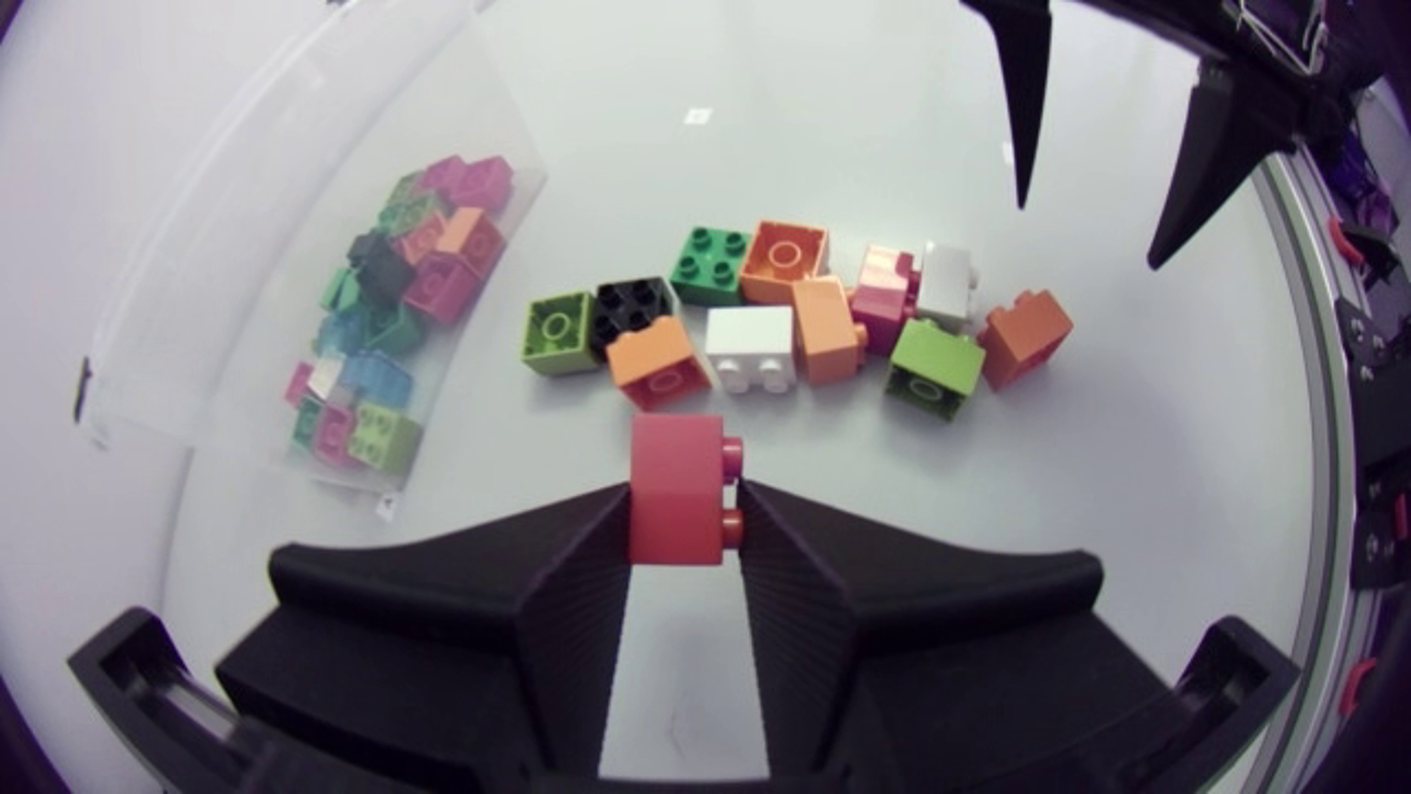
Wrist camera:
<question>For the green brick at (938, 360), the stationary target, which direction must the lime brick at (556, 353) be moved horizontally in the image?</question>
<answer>right</answer>
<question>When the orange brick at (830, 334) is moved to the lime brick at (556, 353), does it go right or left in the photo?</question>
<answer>left</answer>
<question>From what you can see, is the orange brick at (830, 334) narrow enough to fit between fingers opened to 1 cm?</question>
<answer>no</answer>
